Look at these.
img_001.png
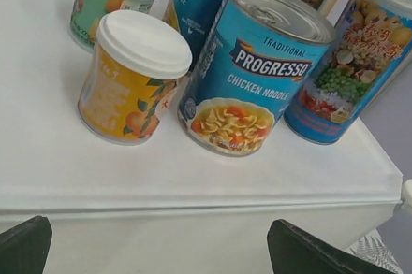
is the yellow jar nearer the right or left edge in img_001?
left
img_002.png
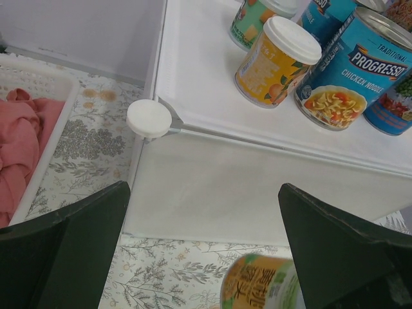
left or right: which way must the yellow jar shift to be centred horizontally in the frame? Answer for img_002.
left
